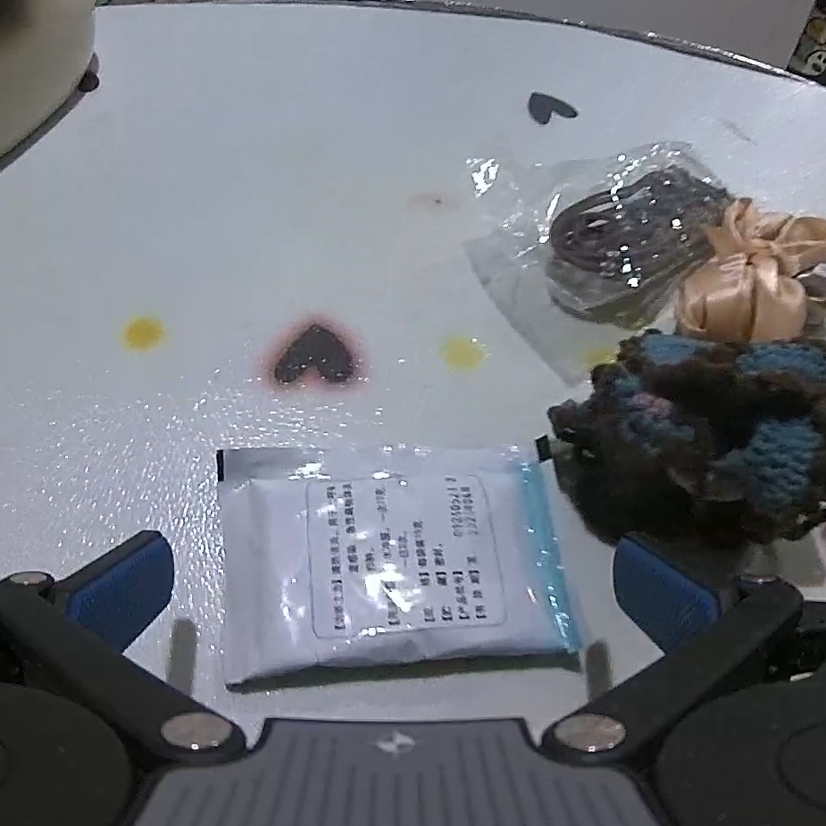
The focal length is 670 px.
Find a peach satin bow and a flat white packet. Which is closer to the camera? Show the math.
Peach satin bow: at (748, 267), depth ≈ 22.2 cm
Flat white packet: at (396, 575), depth ≈ 17.4 cm
Comparison: 17.4 < 22.2
Closer to the camera: flat white packet
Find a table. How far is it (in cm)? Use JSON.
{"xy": [306, 178], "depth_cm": 27.5}
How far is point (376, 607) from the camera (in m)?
0.17
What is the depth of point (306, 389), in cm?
21.6
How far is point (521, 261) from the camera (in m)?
0.26
